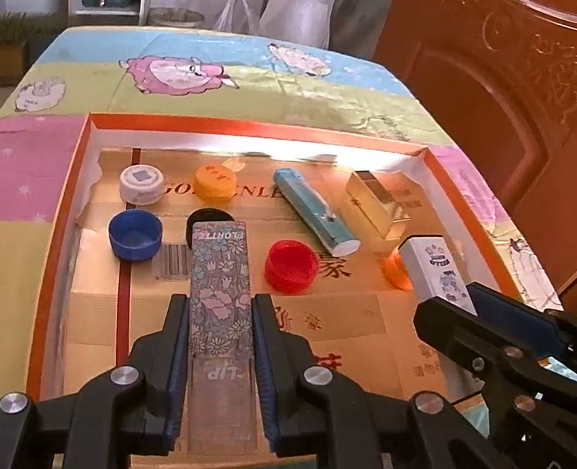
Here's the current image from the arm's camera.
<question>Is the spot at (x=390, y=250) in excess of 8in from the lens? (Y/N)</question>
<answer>Y</answer>
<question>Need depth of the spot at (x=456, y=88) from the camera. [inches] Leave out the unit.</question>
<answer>28.5</answer>
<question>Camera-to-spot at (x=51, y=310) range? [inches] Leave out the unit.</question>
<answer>5.7</answer>
